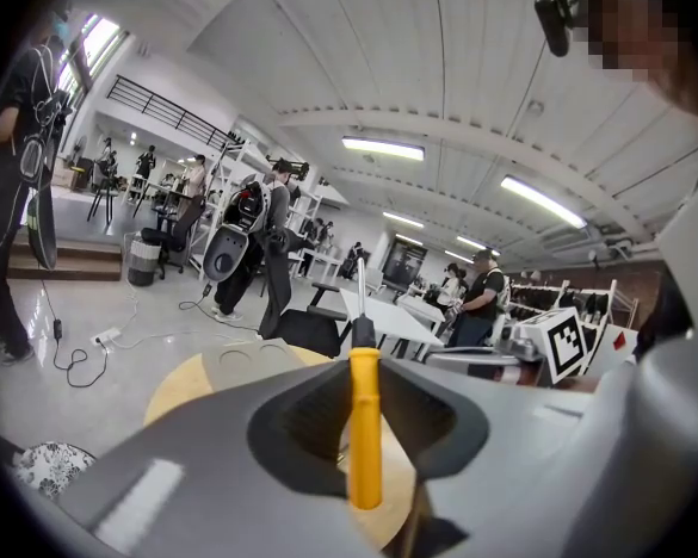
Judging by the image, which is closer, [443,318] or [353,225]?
[443,318]

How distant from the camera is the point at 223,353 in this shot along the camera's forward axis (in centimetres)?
37.6

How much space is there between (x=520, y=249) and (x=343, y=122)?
5001 millimetres

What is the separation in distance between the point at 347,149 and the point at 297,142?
3.315ft

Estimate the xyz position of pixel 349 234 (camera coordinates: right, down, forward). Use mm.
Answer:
(-4, -1259, 4941)

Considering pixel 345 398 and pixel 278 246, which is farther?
pixel 278 246

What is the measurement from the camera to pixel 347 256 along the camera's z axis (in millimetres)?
4922

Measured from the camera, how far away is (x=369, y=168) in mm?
3433

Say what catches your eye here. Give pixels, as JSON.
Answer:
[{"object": "screwdriver", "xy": [363, 436]}]

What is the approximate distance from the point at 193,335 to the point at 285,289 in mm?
968

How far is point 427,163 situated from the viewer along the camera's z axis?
2.433 metres

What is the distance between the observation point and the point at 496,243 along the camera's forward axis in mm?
4057

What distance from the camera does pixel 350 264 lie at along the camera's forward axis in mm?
4891

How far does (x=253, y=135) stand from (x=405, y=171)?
945.8cm

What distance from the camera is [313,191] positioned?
3.933m

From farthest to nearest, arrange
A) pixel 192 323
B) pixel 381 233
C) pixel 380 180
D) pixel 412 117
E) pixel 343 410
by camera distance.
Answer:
pixel 381 233, pixel 380 180, pixel 412 117, pixel 192 323, pixel 343 410

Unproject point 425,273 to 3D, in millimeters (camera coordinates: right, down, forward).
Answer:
(2215, -151, 4952)

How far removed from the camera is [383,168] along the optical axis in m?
3.194
